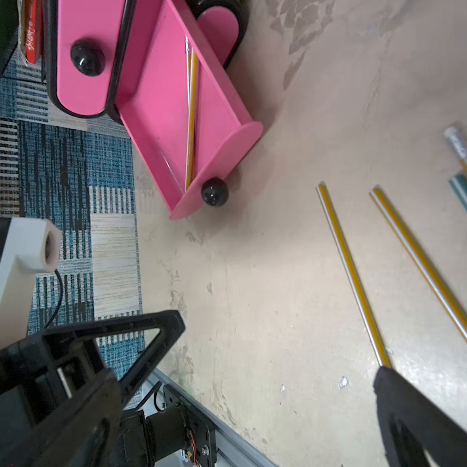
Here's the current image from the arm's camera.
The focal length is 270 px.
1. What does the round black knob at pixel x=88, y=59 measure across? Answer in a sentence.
The round black knob at pixel x=88, y=59 is approximately 3 cm in width.
